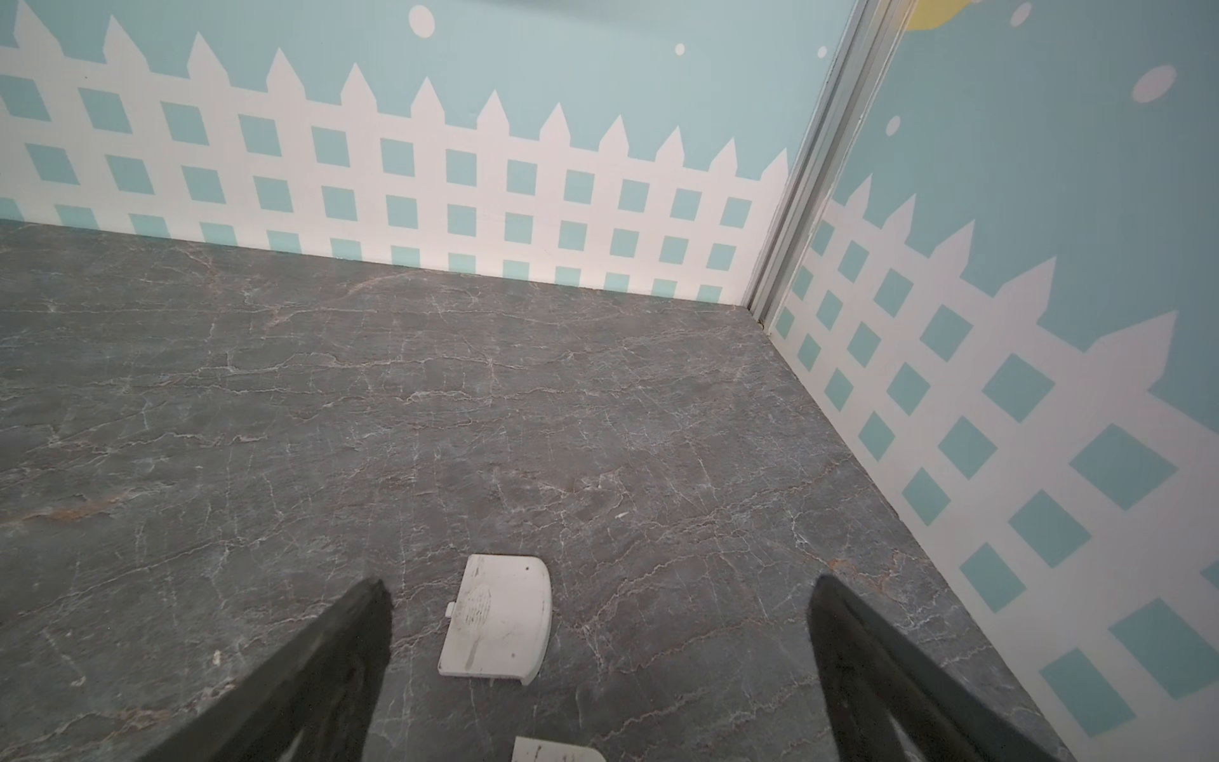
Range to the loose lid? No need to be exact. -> 8 inches
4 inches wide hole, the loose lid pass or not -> Yes
